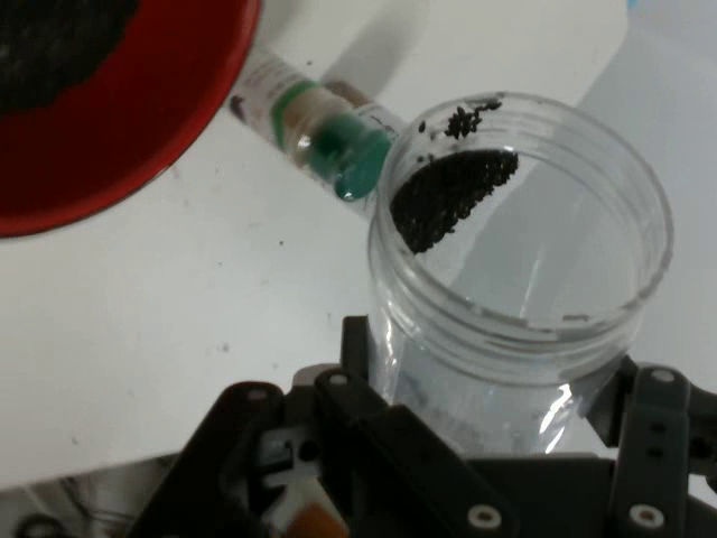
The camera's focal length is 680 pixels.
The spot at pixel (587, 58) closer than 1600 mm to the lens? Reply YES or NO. YES.
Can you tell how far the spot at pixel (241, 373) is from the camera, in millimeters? 573 mm.
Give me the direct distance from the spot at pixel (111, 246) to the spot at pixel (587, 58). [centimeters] 59.3 cm.
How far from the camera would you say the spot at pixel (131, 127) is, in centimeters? 26.6 cm.
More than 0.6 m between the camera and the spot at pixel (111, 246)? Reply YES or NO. NO.
